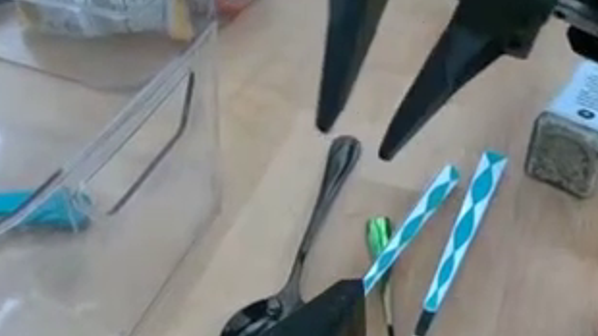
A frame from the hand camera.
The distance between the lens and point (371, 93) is 41.1 cm.
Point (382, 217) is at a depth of 31.9 cm.
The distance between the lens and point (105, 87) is 42.2 cm.
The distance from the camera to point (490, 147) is 36.6 cm.
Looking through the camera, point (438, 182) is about 33.6 cm away.
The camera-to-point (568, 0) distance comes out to 21.8 cm.
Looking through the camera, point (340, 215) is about 33.0 cm away.
